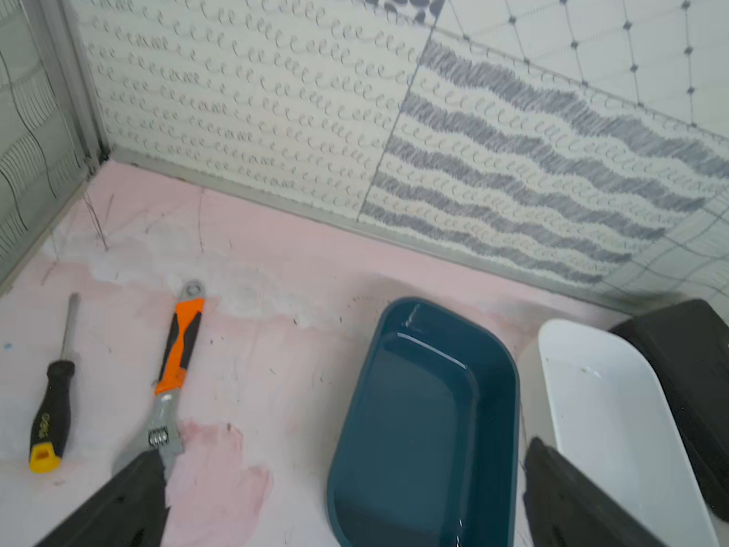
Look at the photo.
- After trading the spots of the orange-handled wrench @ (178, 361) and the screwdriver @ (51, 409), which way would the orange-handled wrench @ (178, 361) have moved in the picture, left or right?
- left
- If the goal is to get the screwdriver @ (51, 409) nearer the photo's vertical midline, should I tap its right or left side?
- left
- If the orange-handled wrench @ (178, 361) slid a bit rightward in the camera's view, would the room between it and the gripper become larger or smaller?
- smaller
